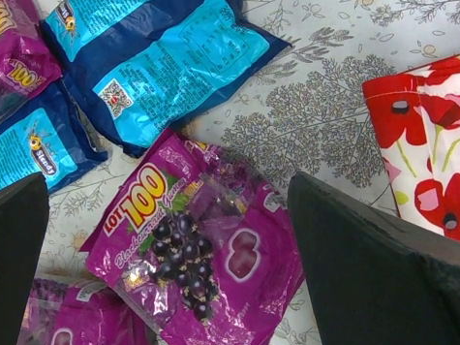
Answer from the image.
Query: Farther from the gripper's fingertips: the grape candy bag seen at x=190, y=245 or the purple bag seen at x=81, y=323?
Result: The purple bag
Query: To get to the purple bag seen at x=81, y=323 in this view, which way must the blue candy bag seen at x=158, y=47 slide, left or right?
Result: Left
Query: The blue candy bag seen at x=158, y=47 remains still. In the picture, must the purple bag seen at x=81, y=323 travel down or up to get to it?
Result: Up
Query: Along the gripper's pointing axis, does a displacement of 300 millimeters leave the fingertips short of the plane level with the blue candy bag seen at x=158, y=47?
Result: No
